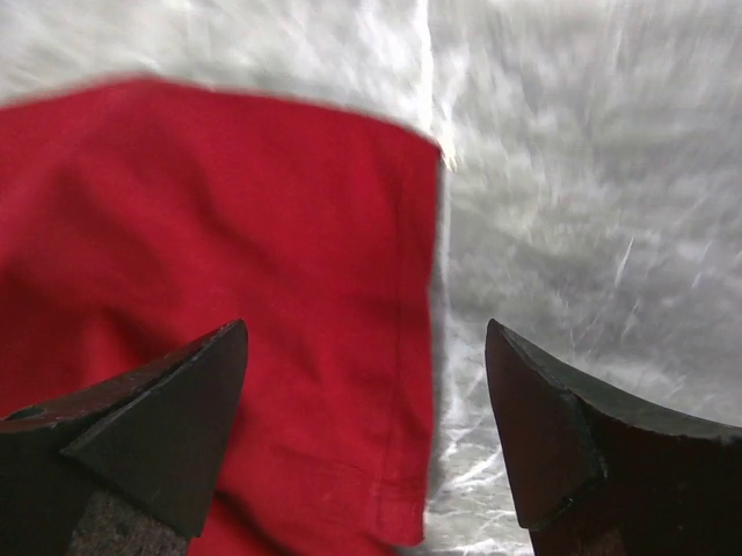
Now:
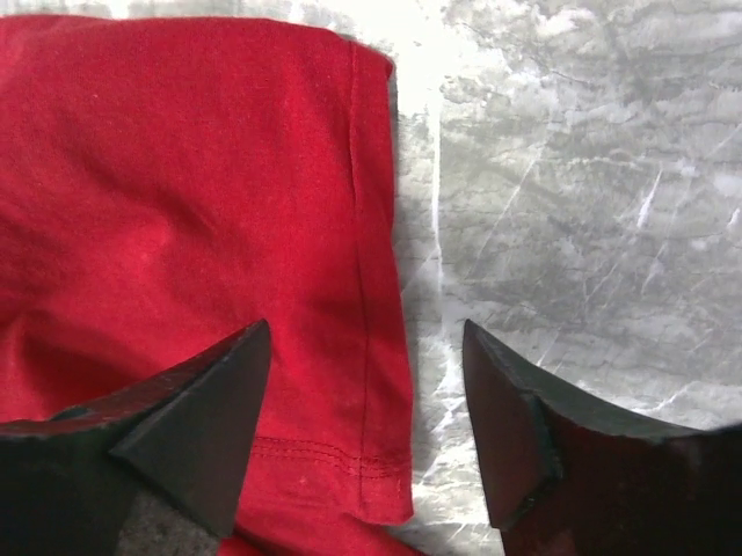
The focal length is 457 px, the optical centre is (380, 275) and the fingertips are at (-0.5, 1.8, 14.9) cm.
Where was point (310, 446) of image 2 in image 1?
[337, 465]
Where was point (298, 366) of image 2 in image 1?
[335, 392]
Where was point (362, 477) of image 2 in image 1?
[381, 498]
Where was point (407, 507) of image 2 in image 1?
[419, 530]
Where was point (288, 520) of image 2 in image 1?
[310, 532]
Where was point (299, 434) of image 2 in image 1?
[329, 454]
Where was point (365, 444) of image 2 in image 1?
[387, 468]
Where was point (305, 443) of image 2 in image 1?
[333, 462]
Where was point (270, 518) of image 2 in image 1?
[295, 529]
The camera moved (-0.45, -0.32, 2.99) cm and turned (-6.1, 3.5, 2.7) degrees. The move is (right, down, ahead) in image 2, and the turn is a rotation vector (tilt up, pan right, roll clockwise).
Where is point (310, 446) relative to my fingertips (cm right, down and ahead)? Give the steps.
Match in image 1: (337, 465)
Lens distortion: small
Corrected for the turn = (337, 465) rotated by (6.1, -3.5, -2.7) degrees = (318, 414)
Shift in y = 414 − 446 = -32 px
Pixels from centre = 414 − 275 = 139 px
Depth = (focal length × move down − pixels from centre × move ahead) / shift = (457 × (-0.32) − 139 × 2.99) / (-32) = (-146.24 − 415.61) / (-32) = -561.85 / (-32) = 17.6 cm
Right of the camera = (x − centre x) × depth / focal length = (310 − 380) × 17.6 / 457 = -2.7 cm
Down from the camera = (y − centre y) × depth / focal length = (446 − 275) × 17.6 / 457 = 6.6 cm
Offset = (right, down, depth) − fingertips = (-2.7, 6.6, 17.6) − (-0.5, 1.8, 14.9) = (-2.2, 4.8, 2.7) cm
Is that point where the fingertips would close? no
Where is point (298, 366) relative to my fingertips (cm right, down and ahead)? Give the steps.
Match in image 1: (335, 392)
Lens distortion: small
Corrected for the turn = (335, 392) rotated by (6.1, -3.5, -2.7) degrees = (312, 345)
Shift in y = 345 − 366 = -21 px
Pixels from centre = 345 − 275 = 70 px
Depth = (focal length × move down − pixels from centre × move ahead) / shift = (457 × (-0.32) − 70 × 2.99) / (-21) = (-146.24 − 209.3) / (-21) = -355.54 / (-21) = 16.9 cm
Right of the camera = (x − centre x) × depth / focal length = (298 − 380) × 16.9 / 457 = -3.0 cm
Down from the camera = (y − centre y) × depth / focal length = (366 − 275) × 16.9 / 457 = 3.4 cm
Offset = (right, down, depth) − fingertips = (-3.0, 3.4, 16.9) − (-0.5, 1.8, 14.9) = (-2.5, 1.6, 2.0) cm
Is that point where the fingertips would close? no
